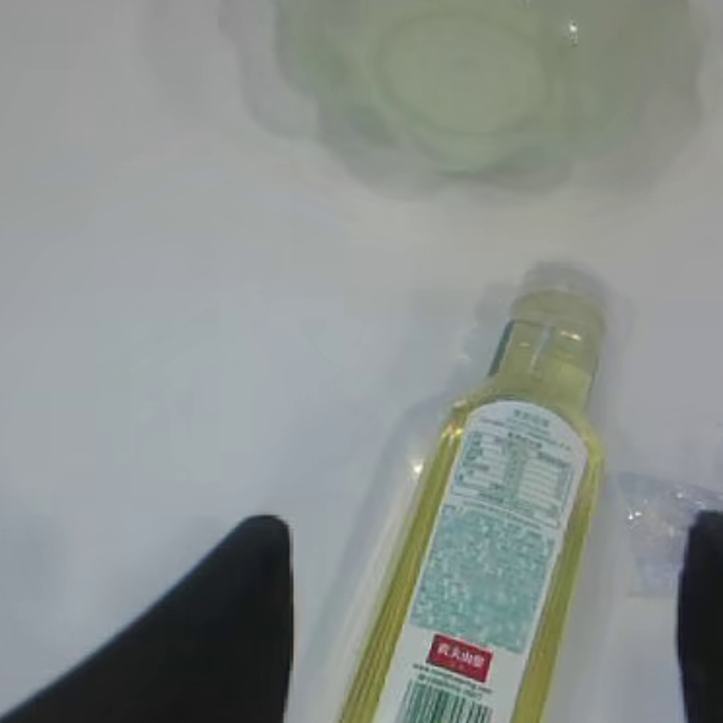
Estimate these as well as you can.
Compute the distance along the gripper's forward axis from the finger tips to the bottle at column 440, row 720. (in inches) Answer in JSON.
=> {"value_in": 4.6}
